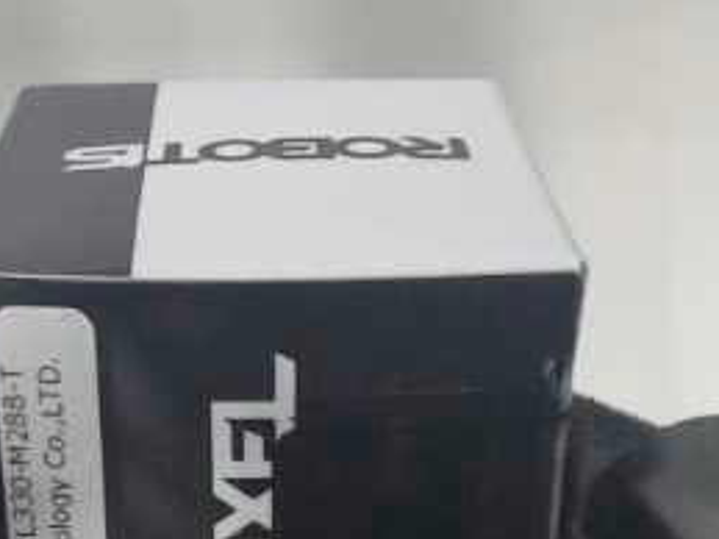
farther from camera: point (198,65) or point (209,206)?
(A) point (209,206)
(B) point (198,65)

B

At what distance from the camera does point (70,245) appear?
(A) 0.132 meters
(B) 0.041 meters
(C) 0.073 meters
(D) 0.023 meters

A

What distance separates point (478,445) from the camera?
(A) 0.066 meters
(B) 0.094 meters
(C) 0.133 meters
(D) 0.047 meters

C

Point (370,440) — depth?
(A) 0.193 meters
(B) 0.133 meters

B

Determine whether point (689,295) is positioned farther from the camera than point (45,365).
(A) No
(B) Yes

B

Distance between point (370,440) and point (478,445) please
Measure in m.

0.008 meters

